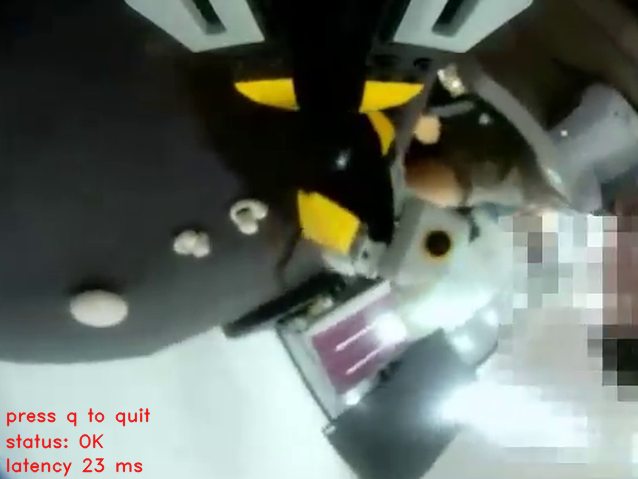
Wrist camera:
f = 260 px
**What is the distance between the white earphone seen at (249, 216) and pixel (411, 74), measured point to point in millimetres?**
approx. 156 mm

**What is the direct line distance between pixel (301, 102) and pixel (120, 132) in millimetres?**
approx. 80 mm

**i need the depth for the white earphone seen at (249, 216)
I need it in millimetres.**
approx. 196 mm

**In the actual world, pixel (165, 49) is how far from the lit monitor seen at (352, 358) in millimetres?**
approx. 818 mm

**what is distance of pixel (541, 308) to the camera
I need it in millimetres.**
approx. 2301 mm

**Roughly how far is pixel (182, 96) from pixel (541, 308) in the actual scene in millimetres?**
approx. 3734 mm

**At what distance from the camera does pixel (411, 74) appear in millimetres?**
approx. 70 mm

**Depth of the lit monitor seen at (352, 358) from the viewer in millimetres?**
approx. 739 mm

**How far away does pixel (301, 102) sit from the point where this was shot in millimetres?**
approx. 94 mm

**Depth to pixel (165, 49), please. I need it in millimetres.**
approx. 62 mm

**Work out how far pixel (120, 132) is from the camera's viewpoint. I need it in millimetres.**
approx. 81 mm

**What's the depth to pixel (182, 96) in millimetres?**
approx. 86 mm

